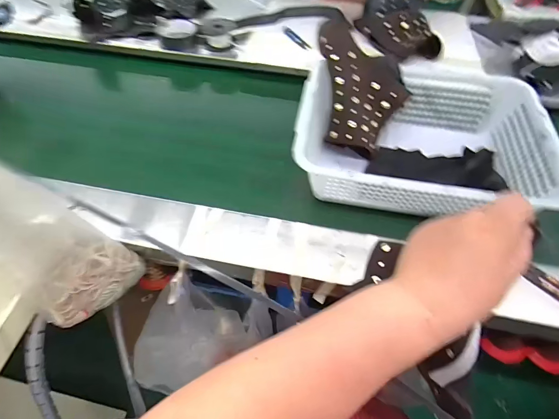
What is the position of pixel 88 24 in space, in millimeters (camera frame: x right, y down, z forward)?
(-476, -462, 823)

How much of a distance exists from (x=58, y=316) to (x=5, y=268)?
0.298 ft

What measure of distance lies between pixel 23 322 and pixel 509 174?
74.2cm

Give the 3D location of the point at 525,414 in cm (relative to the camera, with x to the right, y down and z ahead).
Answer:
(70.7, 58.9, 94.8)

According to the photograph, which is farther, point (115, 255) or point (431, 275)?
point (115, 255)

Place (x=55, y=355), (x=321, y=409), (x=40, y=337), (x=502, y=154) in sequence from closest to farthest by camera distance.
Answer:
(x=321, y=409), (x=40, y=337), (x=502, y=154), (x=55, y=355)

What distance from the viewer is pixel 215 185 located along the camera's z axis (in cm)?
62.6

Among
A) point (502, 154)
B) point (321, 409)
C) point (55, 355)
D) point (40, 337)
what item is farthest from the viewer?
point (55, 355)

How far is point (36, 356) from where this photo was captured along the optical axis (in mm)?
432

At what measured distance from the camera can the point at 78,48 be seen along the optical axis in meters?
0.766

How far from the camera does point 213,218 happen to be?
50.6cm

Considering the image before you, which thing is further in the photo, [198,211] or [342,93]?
[342,93]

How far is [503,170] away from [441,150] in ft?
0.342

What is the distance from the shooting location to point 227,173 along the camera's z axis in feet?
2.068

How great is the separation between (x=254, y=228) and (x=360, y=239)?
0.519 ft

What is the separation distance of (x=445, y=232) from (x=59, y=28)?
104.0cm

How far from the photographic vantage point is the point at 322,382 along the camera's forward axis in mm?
216

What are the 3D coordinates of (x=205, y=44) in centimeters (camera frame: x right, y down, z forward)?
(-17.8, -39.7, 79.3)

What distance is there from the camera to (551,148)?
0.489 m

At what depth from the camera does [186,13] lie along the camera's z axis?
2.927 feet

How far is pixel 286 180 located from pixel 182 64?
1.482 feet

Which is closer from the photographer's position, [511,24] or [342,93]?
[342,93]

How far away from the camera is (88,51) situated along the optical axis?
2.549 feet
